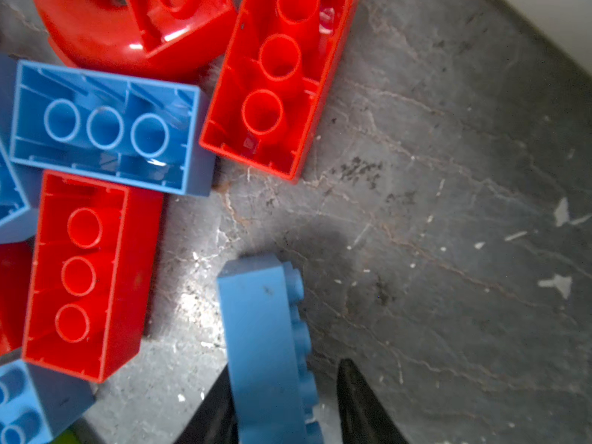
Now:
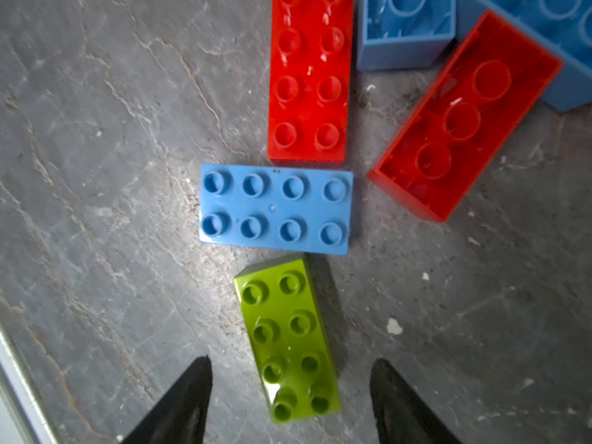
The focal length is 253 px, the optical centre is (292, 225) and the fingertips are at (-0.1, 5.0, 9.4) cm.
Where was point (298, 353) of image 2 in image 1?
out of view
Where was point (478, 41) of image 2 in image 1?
[52, 199]
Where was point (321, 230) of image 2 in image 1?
[3, 436]
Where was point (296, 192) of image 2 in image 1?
out of view
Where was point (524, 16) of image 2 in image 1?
[78, 161]
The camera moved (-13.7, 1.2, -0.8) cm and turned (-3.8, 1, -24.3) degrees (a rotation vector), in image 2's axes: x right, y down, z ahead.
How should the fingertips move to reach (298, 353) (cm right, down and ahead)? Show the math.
Same point in image 1: out of view, so can't triangulate
Estimated depth: about 10.7 cm
Right of the camera: about 0.3 cm
Down from the camera: about 5.1 cm
From the fingertips = (right, down, depth) - fingertips = (0.3, 5.1, 10.7) - (-0.1, 5.0, 9.4) = (0.4, 0.1, 1.3) cm
Is that point where the fingertips would close? maybe
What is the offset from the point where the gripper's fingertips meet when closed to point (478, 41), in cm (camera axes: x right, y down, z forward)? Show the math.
Same point in image 1: (52, 199)
Lens distortion: small
With the camera's turn undone = (52, 199) rotated by (3.8, -1, 24.3) degrees = (75, 80)
Disparity in x = 75 - 478 = -403 px
Pixels from centre = 75 - 292 = -217 px
Depth = (focal length * move right - pixels from centre * move ahead) / disparity = (253 * (-13.7) - (-217) * (-0.8)) / (-403) = (-3466.1 - 173.6) / (-403) = -3639.7 / (-403) = 9.0 cm
Right of the camera: about 6.7 cm
Down from the camera: about -6.2 cm
From the fingertips = (right, down, depth) - fingertips = (6.7, -6.2, 9.0) - (-0.1, 5.0, 9.4) = (6.8, -11.2, -0.4) cm
Is that point where the fingertips would close? no
